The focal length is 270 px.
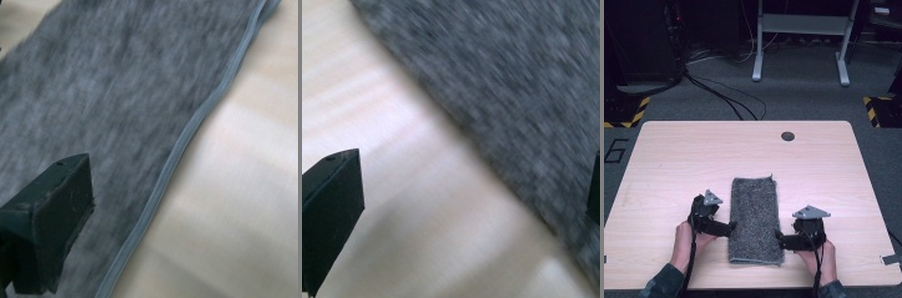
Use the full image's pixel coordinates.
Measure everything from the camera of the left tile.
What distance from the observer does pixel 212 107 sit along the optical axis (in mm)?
156

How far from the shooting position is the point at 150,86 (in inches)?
6.56

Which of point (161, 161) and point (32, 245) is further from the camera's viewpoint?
point (161, 161)

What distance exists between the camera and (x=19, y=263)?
0.066m

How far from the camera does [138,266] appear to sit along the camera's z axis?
0.121 meters

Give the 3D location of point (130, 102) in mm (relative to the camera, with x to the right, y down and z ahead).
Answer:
(-10, -28, 162)

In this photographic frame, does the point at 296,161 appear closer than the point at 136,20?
Yes

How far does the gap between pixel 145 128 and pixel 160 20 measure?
0.090 m

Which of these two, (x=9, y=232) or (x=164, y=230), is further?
(x=164, y=230)

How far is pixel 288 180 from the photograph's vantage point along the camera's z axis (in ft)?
0.418

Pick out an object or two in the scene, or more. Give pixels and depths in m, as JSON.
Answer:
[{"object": "folded grey cloth", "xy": [67, 93], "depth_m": 0.173}]

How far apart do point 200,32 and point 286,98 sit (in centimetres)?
7.4

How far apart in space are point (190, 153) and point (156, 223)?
41mm

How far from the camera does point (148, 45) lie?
183mm

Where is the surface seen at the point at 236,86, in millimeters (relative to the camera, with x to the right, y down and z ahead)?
(54, -39, 161)

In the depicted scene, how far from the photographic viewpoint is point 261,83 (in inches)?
6.26

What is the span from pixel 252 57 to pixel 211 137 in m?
0.067

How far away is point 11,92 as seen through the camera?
18.1 cm
